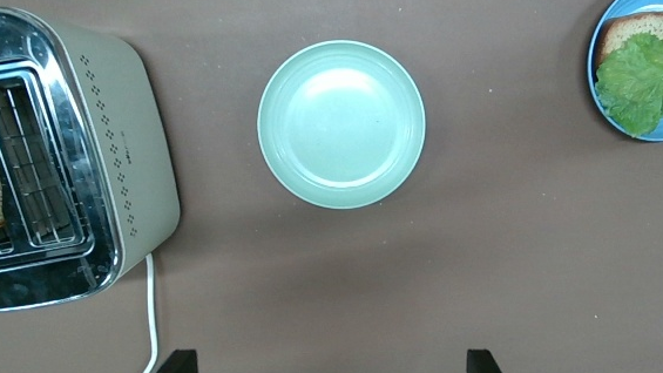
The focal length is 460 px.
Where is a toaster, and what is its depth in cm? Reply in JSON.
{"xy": [75, 149], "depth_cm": 36.9}
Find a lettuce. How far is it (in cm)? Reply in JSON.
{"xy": [644, 79], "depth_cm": 53.1}
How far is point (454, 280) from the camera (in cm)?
60.8
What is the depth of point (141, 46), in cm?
52.7
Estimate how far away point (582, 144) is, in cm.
58.4
